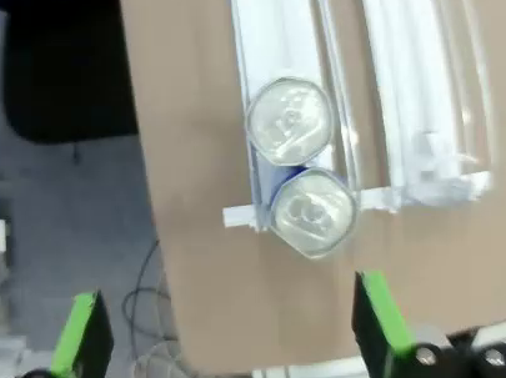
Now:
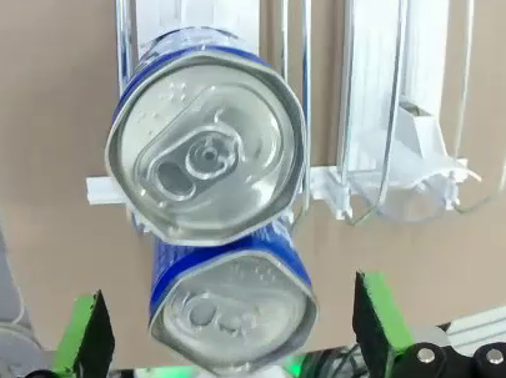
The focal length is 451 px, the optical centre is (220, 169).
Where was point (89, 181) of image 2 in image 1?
[224, 211]
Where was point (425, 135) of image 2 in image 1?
[437, 144]
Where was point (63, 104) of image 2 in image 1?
[206, 159]
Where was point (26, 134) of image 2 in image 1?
[182, 181]
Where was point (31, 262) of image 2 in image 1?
[182, 277]
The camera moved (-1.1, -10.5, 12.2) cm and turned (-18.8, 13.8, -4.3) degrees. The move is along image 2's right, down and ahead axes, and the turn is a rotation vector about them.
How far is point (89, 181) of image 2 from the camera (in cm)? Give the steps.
Match in image 1: (224, 211)
Lens distortion: small
Without the rotation = (224, 211) rotated by (18.8, -13.8, 4.3) degrees = (114, 55)
Parallax in y = 55 - 181 = -126 px
Pixels from centre = 55 - 169 = -114 px
Depth = (focal length · move down - pixels from centre · move ahead) / parallax = (451 · (-10.5) - (-114) · 12.2) / (-126) = (-4735.5 - (-1390.8)) / (-126) = -3344.7 / (-126) = 26.5 cm
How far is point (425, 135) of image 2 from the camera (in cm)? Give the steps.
Match in image 1: (437, 144)
Lens distortion: too large to triangulate
Depth ≈ 22.1 cm
